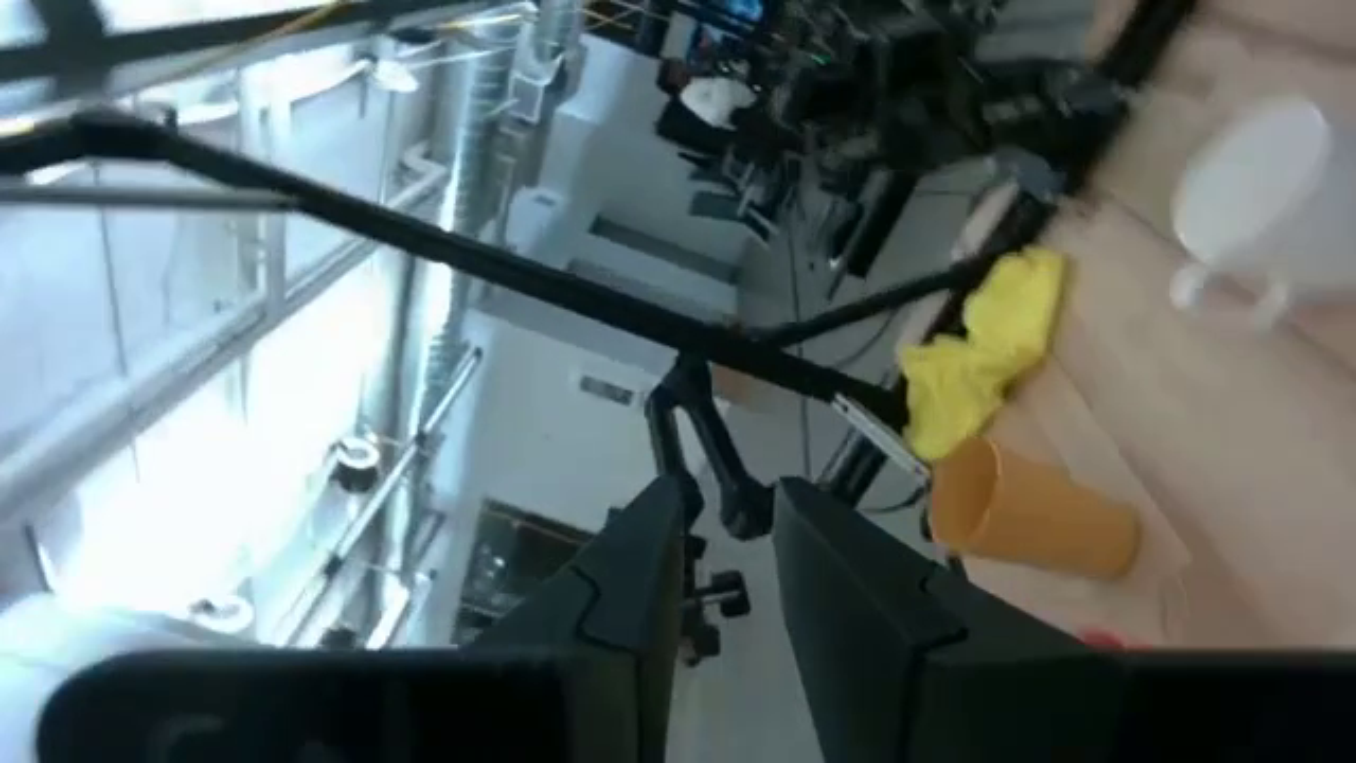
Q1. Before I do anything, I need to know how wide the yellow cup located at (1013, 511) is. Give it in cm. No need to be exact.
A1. I'd estimate 7cm.

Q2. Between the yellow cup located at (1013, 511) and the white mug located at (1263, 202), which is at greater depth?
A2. The yellow cup is further.

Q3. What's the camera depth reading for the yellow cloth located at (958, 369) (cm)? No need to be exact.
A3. Somewhere near 73cm.

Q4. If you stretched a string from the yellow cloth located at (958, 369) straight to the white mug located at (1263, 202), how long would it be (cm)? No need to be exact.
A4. approx 38cm

